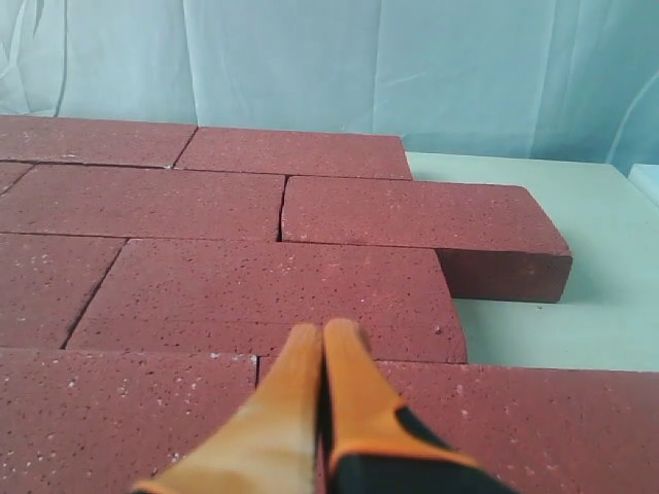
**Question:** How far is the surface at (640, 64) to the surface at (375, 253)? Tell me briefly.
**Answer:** The 3D distance between the surface at (640, 64) and the surface at (375, 253) comes to 47.1 centimetres.

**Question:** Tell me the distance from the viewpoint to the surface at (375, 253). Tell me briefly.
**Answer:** The surface at (375, 253) lies at roughly 38.8 centimetres from the camera.

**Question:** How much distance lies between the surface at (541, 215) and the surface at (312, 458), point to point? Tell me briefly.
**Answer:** The distance separating the surface at (541, 215) and the surface at (312, 458) is roughly 43.1 centimetres.

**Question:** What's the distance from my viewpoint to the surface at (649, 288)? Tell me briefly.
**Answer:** From the viewpoint of this photo, the surface at (649, 288) is 45.3 centimetres away.

